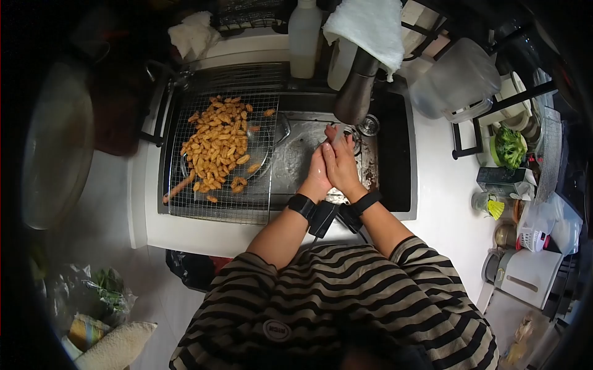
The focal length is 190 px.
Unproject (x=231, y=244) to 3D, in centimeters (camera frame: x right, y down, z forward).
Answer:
(-19.8, 12.1, 44.0)

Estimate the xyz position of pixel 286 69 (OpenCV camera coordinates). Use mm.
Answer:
(-64, -345, 432)

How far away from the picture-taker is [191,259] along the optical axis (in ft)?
1.62

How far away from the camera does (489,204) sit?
419mm

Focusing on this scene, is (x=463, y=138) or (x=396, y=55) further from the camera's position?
(x=463, y=138)

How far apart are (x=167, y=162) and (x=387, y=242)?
22.88 inches

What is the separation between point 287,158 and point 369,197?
369mm

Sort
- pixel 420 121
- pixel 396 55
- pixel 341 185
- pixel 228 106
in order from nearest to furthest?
1. pixel 396 55
2. pixel 341 185
3. pixel 228 106
4. pixel 420 121

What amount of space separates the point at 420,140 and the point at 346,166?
289 millimetres

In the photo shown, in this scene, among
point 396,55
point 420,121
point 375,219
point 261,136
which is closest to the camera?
point 396,55

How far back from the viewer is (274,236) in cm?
32.7

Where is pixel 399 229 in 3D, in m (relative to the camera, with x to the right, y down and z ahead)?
(0.169, 0.062, 0.326)

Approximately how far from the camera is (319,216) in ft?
1.16

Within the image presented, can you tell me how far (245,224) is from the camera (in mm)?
442

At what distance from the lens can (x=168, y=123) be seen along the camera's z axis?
41.7 centimetres

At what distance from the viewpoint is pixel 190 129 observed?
1.378 feet

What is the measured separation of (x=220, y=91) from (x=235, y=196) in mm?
300

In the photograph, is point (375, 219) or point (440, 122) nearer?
point (375, 219)

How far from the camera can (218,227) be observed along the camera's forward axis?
1.419 ft

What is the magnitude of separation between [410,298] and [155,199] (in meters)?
0.64

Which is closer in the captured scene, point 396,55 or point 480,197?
point 396,55

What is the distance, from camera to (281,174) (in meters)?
0.64

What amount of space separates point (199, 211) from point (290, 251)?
27.0 cm
